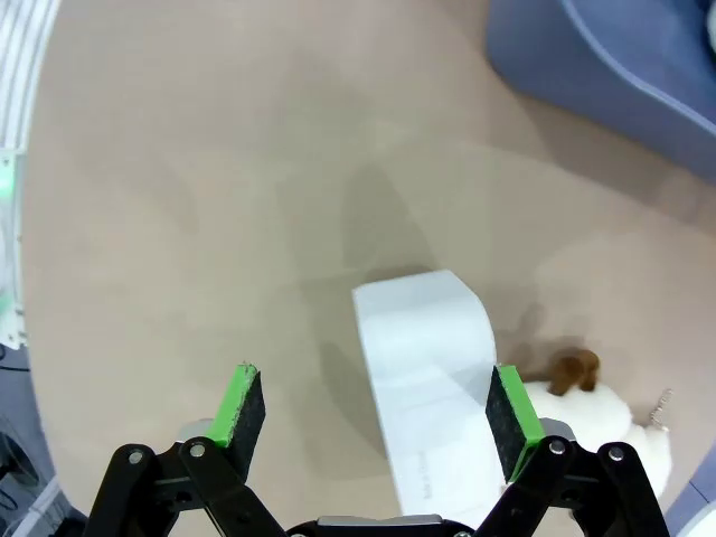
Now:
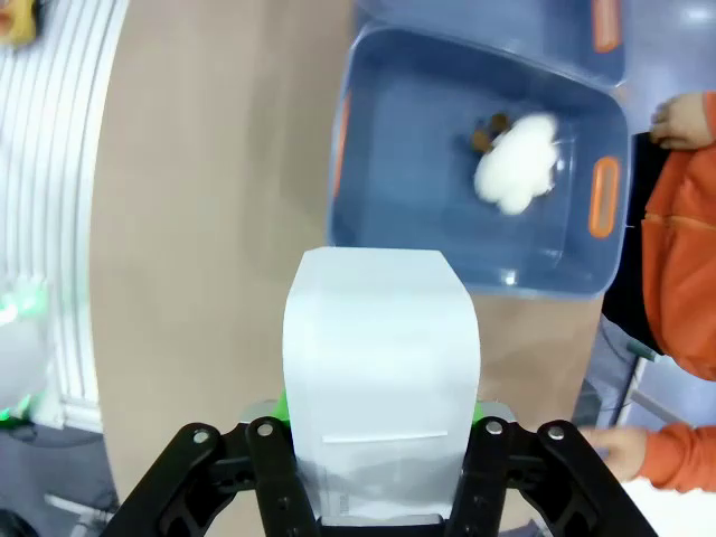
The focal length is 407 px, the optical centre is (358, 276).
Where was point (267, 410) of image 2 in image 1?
on the gripper
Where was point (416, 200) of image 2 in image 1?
[624, 27]
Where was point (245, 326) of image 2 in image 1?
[287, 194]
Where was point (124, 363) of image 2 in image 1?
[64, 251]
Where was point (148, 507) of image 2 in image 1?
on the gripper
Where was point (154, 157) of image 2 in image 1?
out of view
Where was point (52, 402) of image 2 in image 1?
[8, 314]
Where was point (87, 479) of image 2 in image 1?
hidden
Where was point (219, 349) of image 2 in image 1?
[229, 238]
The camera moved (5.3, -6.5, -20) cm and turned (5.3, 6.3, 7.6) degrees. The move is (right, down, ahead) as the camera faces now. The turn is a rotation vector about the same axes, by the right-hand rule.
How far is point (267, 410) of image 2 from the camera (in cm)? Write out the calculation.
Same point in image 1: it moves with the camera, so can't triangulate
Depth by eye ~ 11.9 cm
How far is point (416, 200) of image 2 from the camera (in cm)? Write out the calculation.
Same point in image 1: (624, 27)
Lens distortion: too large to triangulate
Depth by eye ~ 38.4 cm
